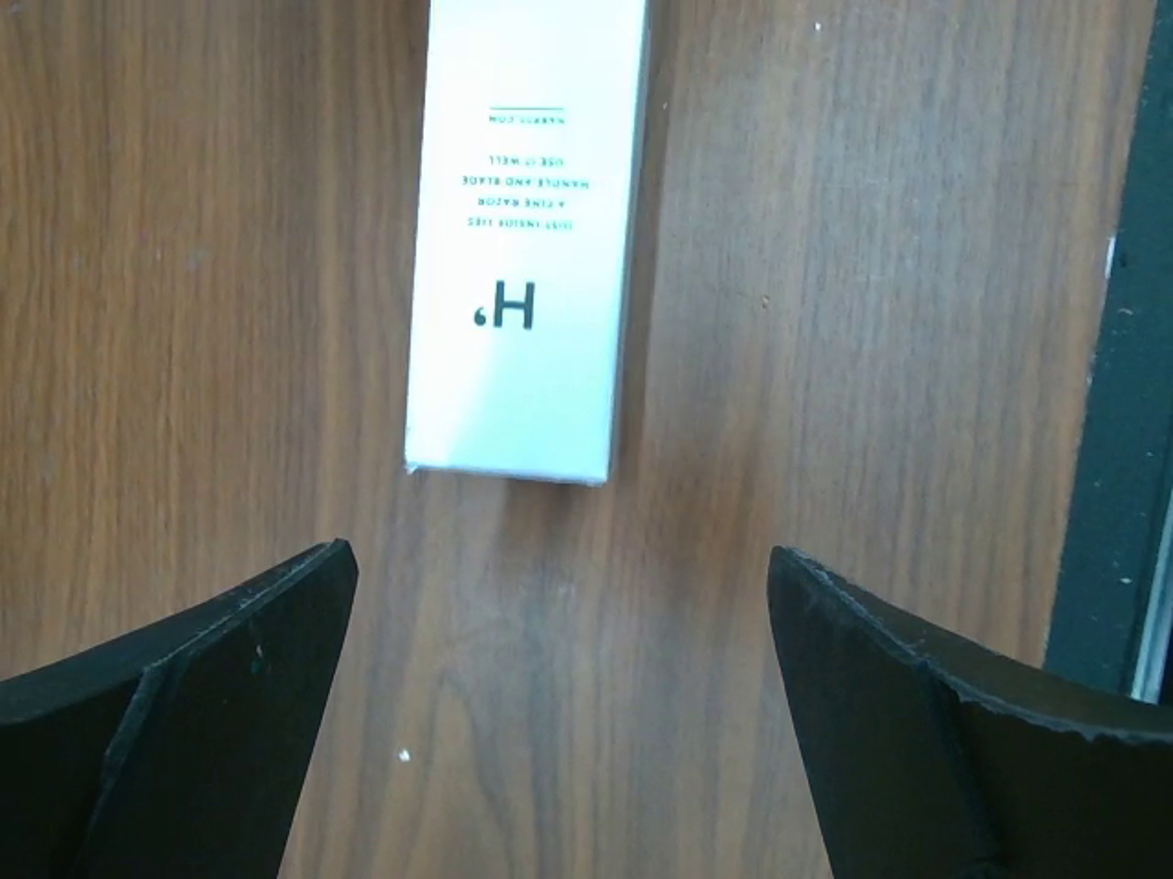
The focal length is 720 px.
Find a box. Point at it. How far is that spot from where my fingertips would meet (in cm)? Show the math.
Where the fingertips would meet: pixel (558, 563), depth ≈ 14.8 cm
Box: pixel (536, 81), depth ≈ 18.1 cm
Forward = object depth - fingertip depth = 18.1 - 14.8 = 3.3 cm
Right of the fingertips ≈ -0.8 cm
Down from the fingertips ≈ -11.7 cm
Straight-line distance = sqrt(forward^2 + right^2 + down^2) = sqrt(3.3^2 + (-0.8)^2 + (-11.7)^2) = 12.2 cm
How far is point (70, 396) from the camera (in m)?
0.246
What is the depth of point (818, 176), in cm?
20.8
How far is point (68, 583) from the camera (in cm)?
25.2
